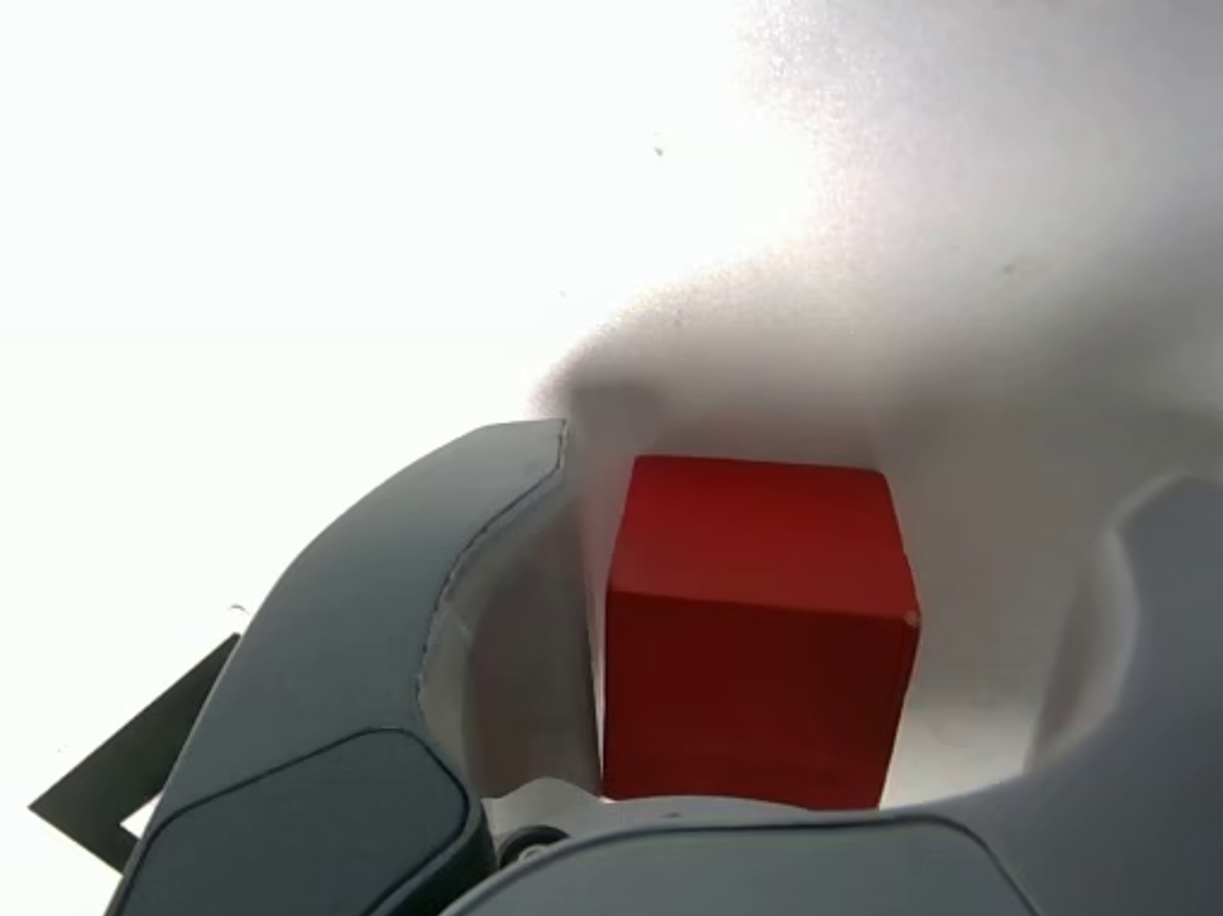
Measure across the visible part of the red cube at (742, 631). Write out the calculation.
True span ≈ 4.0 cm
Edge pixels: (607, 624), (916, 641)
Span in the image = √((916 - 607)² + (641 - 624)²) = 309 px
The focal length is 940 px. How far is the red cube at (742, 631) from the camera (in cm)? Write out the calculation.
Depth = focal length · true span / span in the image = 940 · 4.0 / 309 = 12.2 cm
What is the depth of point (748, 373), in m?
0.146
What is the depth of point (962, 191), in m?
0.128
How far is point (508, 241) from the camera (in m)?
0.142
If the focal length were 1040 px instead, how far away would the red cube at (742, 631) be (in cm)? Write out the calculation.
Depth = focal length · true span / span in the image = 1040 · 4.0 / 309 = 13.5 cm
